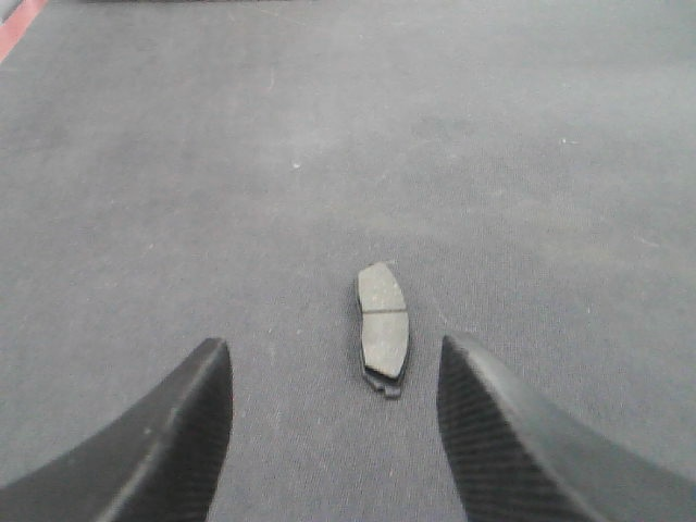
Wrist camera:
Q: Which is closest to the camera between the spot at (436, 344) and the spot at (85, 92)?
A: The spot at (436, 344)
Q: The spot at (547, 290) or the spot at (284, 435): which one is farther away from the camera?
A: The spot at (547, 290)
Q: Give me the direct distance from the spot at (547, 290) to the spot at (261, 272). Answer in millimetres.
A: 224 mm
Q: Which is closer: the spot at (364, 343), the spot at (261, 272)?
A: The spot at (364, 343)
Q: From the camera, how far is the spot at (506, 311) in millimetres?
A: 399 mm
